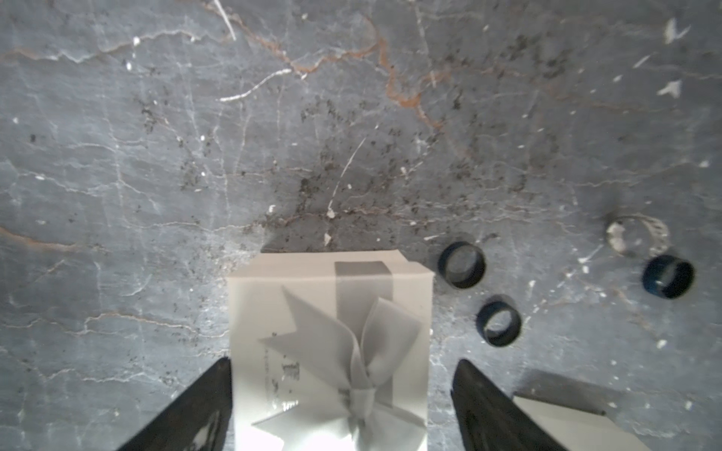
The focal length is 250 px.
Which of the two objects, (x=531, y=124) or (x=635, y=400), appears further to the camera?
(x=635, y=400)

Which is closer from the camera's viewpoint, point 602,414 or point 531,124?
point 531,124

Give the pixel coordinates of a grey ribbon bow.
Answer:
(331, 331)

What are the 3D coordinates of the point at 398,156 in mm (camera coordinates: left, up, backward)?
(-24, 31, -120)

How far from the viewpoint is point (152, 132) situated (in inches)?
4.26

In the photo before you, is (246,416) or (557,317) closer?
(246,416)

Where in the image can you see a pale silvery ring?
(636, 235)

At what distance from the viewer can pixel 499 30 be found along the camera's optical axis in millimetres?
112

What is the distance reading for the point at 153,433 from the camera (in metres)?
0.06

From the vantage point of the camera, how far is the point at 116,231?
115 mm

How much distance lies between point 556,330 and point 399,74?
0.531 ft

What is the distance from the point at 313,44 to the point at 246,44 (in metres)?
0.03

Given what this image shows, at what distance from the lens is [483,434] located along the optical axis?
0.08 m

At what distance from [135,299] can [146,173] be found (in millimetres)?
58

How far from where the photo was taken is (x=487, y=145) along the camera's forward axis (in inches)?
4.83

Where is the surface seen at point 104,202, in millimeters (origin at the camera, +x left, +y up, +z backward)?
(108, 10, -112)

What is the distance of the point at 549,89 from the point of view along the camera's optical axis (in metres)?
0.12

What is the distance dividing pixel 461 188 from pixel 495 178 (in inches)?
0.70

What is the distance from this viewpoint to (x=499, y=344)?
5.60 inches
